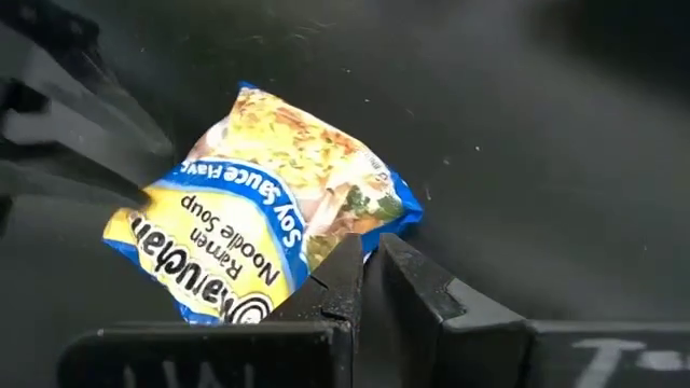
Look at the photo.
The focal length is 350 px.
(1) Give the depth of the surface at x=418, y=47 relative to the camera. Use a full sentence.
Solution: The distance between the camera and the surface at x=418, y=47 comes out to 7.9 inches.
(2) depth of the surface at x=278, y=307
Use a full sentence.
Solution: In this image, the depth of the surface at x=278, y=307 is roughly 2.5 inches.
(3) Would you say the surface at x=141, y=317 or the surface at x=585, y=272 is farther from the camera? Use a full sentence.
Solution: In this photo, of the surface at x=141, y=317 and the surface at x=585, y=272, the more distant one is the surface at x=141, y=317.
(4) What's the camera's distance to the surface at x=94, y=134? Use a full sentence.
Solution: Seen from the camera, the surface at x=94, y=134 lies at a depth of 10.1 inches.
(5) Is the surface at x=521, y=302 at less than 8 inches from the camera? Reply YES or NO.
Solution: YES
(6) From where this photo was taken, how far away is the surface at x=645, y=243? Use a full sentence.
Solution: In this image, the depth of the surface at x=645, y=243 is roughly 5.7 inches.
